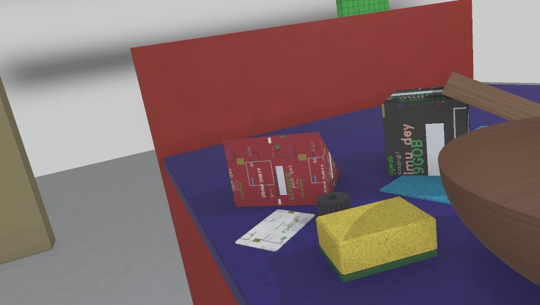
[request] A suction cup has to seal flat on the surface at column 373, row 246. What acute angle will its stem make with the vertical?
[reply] 90 deg.
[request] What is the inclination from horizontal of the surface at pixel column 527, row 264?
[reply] 62 deg.
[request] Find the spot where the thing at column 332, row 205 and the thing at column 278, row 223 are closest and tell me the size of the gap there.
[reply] 0.5cm.
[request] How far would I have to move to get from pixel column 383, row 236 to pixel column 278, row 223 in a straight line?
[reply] 15.2cm.
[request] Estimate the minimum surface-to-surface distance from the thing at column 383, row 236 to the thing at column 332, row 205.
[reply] 4.7cm.
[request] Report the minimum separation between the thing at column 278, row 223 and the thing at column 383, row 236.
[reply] 4.2cm.
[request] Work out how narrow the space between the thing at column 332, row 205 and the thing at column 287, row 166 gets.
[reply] 1.3cm.
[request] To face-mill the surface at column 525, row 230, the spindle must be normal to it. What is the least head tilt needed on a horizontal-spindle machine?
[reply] 5 deg.
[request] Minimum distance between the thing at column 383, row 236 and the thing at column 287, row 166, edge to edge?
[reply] 9.7cm.
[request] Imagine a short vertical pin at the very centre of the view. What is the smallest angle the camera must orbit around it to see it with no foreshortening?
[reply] 15 deg.
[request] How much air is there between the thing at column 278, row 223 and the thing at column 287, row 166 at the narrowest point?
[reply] 1.3cm.
